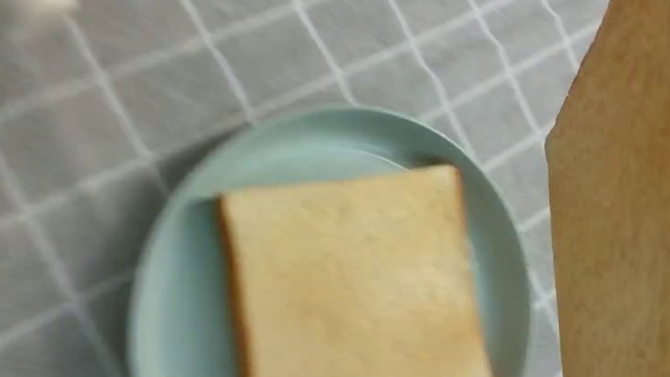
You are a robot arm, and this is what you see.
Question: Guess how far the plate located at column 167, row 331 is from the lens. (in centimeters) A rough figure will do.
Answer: 32 cm

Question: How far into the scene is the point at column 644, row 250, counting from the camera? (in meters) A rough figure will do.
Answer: 0.13 m

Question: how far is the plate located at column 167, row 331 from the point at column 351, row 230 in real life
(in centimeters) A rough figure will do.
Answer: 8 cm

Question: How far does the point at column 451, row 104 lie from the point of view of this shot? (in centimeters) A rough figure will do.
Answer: 43 cm

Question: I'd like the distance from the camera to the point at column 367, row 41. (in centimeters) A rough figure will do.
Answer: 42 cm

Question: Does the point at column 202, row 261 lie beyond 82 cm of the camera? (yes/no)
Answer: no

